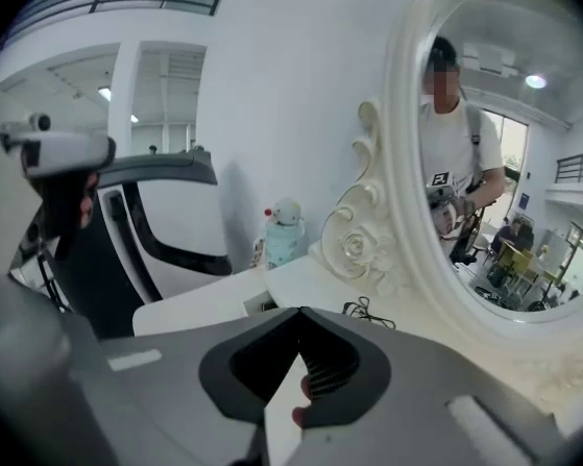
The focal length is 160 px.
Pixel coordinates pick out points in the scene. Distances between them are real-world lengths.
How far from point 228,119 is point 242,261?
2.488 ft

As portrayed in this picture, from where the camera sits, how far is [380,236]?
0.762 ft

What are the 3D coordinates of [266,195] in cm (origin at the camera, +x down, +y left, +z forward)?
(-12.9, 8.7, 53.3)

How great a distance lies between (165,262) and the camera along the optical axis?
1.372 ft

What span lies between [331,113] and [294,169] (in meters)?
0.166

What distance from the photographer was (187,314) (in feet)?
0.963

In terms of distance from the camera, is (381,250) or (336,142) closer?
(381,250)

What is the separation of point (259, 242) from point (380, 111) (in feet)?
1.159

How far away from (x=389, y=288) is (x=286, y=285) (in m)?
0.190

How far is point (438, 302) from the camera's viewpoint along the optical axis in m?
0.163

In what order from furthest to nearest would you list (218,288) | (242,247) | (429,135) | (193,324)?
(242,247), (218,288), (193,324), (429,135)

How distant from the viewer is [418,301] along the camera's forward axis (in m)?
0.197

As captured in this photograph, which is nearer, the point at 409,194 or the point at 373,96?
the point at 409,194

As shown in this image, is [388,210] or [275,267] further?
[275,267]

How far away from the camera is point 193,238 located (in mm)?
484

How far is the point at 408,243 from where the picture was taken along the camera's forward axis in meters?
0.191

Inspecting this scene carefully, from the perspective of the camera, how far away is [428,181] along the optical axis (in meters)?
0.169

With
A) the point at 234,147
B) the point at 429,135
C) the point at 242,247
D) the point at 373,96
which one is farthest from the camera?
the point at 242,247

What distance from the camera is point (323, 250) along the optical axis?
33.2 centimetres

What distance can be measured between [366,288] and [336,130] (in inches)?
12.67

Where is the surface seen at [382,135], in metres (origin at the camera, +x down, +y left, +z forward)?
(-0.142, -0.128, 0.184)

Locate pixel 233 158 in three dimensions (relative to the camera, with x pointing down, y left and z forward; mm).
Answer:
(-358, 286, 706)

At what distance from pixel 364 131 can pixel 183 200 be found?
1.635ft
